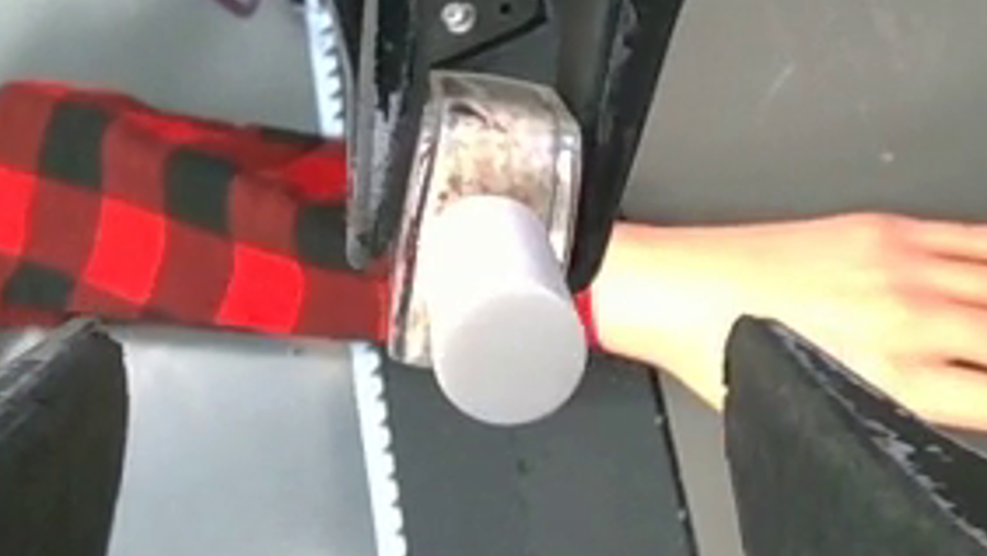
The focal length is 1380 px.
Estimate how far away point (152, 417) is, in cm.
62.5
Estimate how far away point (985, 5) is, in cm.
48.1
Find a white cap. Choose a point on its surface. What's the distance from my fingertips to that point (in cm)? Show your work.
Where the fingertips would meet: pixel (423, 355), depth ≈ 14.9 cm
White cap: pixel (509, 347), depth ≈ 13.9 cm
Ahead = object depth - fingertip depth = 13.9 - 14.9 = -1.0 cm
Right of the fingertips ≈ 0.9 cm
Down from the fingertips ≈ -0.2 cm
Distance = sqrt(ahead^2 + right^2 + down^2) = sqrt((-1.0)^2 + 0.9^2 + (-0.2)^2) = 1.4 cm
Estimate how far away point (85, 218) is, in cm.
60.6
